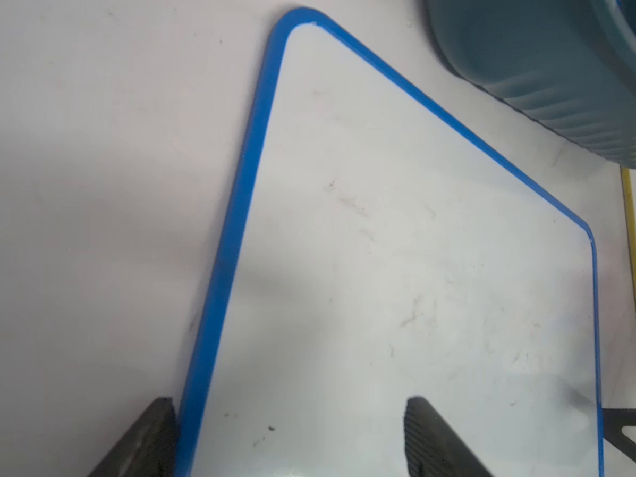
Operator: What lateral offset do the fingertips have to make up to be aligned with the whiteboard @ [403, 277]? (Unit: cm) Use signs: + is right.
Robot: 4.7
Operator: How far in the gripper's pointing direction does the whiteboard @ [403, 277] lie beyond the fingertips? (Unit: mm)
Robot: 64
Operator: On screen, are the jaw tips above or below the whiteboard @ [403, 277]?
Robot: below
